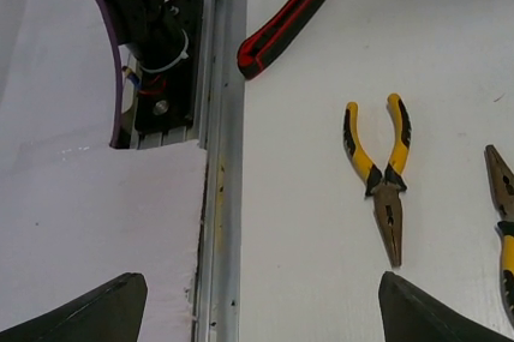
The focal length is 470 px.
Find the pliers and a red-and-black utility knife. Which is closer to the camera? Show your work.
Pliers: pixel (383, 185), depth ~ 39.2 cm
Red-and-black utility knife: pixel (261, 49), depth ~ 49.8 cm
Comparison: 39.2 < 49.8
Closer: pliers
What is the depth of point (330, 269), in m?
0.389
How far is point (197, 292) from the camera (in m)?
0.421
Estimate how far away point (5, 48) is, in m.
0.709
